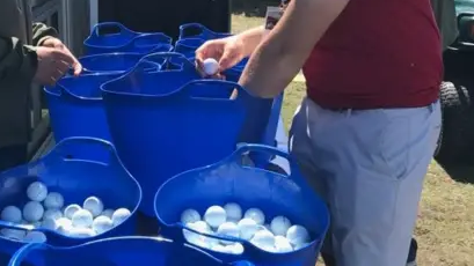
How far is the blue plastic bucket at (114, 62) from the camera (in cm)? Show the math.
Opposite edges: (79, 60), (139, 60)
True size ≈ 22.8 cm
Size in pixels = 139 − 79 = 60 px
Focal length ≈ 710 px
Depth = focal length × true size / size in pixels = 710 × 22.8 / 60 = 269.8 cm
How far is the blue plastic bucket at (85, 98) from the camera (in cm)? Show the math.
Opposite edges: (140, 55), (56, 143)
True size ≈ 34.6 cm
Size in pixels = √((140 − 56)² + (143 − 55)²) = 122 px
Depth = focal length × true size / size in pixels = 710 × 34.6 / 122 = 201.4 cm
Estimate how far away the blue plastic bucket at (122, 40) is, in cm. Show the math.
Opposite edges: (84, 40), (171, 41)
True size ≈ 37.6 cm
Size in pixels = √((171 − 84)² + (41 − 40)²) = 87 px
Depth = focal length × true size / size in pixels = 710 × 37.6 / 87 = 306.9 cm
